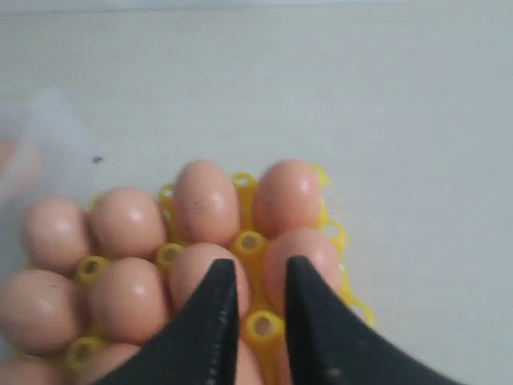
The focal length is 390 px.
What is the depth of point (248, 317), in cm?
20.9
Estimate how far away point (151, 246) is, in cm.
22.7
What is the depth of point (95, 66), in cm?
42.8
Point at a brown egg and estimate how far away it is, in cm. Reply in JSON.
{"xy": [42, 304], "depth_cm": 20.0}
